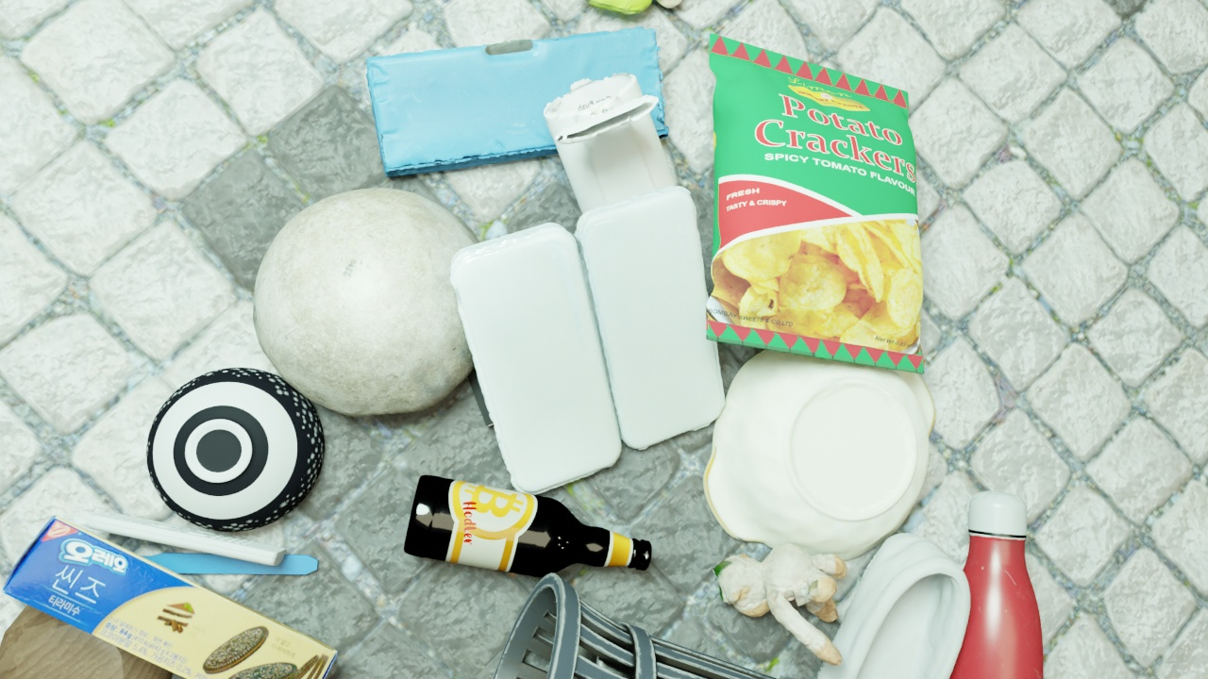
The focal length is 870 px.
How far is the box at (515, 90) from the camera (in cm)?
68.1
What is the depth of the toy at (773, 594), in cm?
67.0
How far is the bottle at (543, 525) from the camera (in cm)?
64.8
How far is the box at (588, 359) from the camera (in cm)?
64.1
